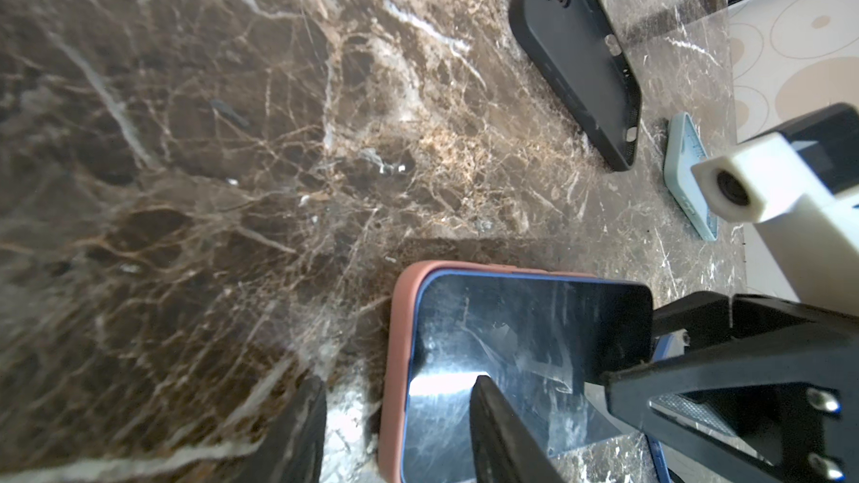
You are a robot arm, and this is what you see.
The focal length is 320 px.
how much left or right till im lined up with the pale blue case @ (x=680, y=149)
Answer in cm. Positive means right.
+26.7
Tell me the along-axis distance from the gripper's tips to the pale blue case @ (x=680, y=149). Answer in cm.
22.5
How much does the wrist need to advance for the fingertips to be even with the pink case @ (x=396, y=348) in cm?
1.5
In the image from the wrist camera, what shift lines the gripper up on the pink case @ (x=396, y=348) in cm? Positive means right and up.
[+0.1, +0.2]
